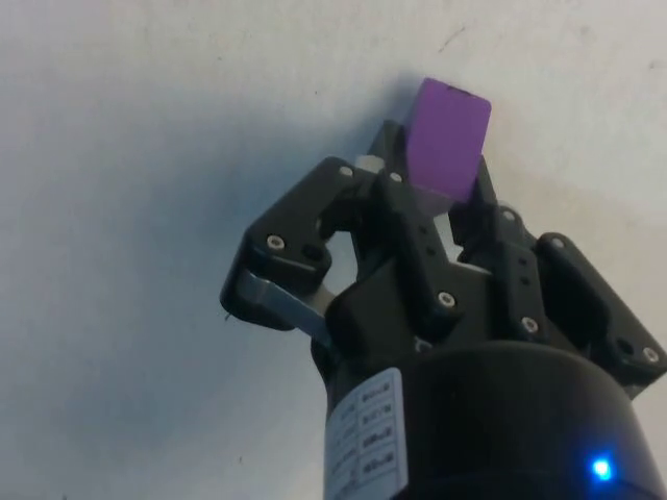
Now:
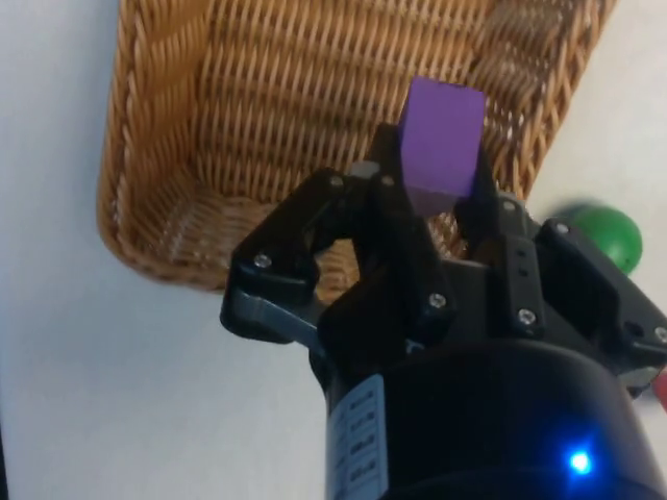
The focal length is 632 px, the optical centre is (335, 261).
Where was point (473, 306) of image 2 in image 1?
moved
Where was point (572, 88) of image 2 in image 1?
out of view
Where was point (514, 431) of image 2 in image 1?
on the gripper
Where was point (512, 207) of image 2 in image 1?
moved
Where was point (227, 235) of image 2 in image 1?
out of view
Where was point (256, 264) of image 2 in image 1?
moved
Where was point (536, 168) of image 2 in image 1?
out of view
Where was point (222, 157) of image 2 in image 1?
out of view
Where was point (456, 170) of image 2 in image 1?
moved
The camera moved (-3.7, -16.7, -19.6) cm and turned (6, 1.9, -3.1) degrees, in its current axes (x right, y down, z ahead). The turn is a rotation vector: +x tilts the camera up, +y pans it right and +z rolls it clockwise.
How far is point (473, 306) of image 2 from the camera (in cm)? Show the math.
In image 1: it moved, so can't triangulate
Estimated depth ≈ 14.6 cm
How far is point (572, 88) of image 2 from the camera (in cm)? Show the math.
In image 1: out of view, so can't triangulate
Estimated depth ≈ 27.8 cm
